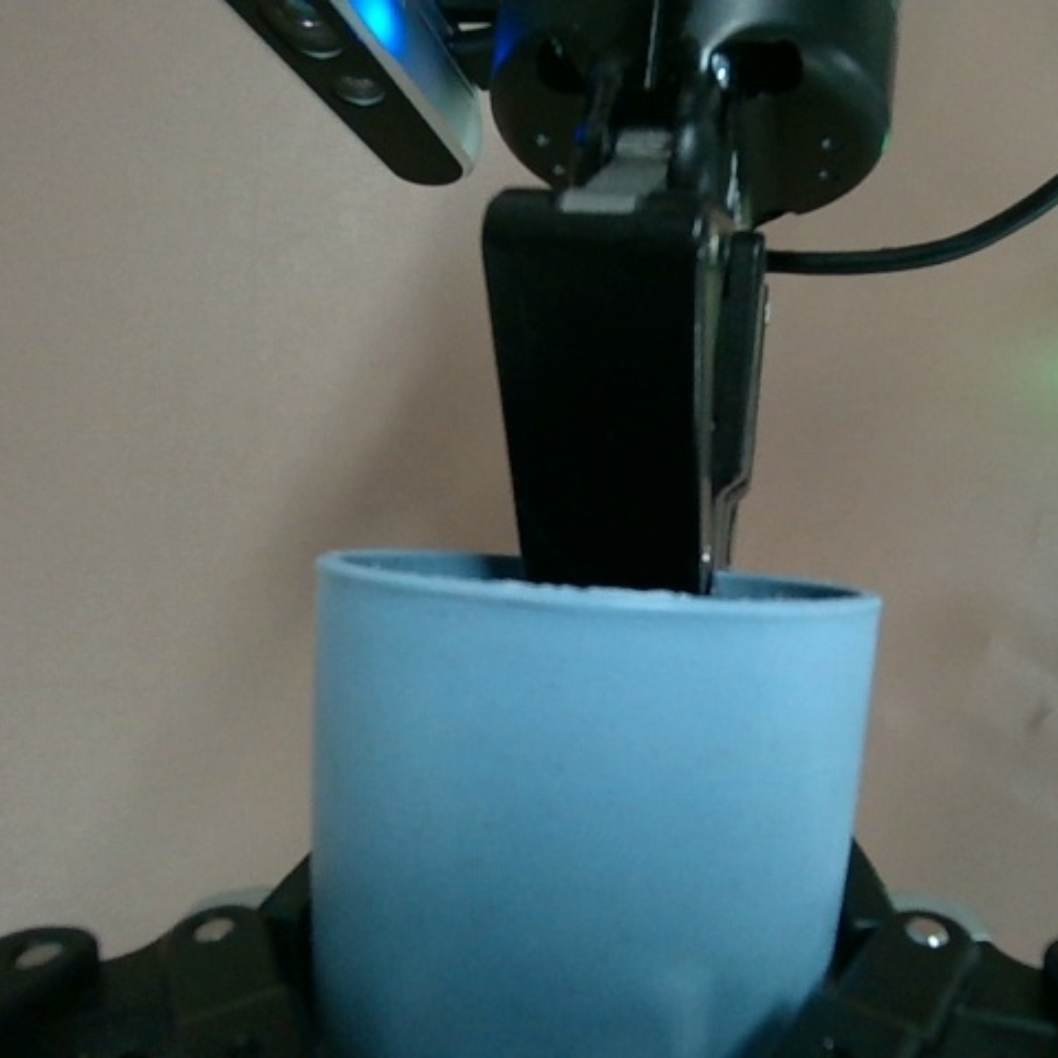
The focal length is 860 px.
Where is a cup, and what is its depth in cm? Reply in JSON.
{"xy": [585, 792], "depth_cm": 9.2}
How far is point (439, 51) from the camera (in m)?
0.180
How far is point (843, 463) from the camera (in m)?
0.584
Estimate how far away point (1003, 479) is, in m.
0.633
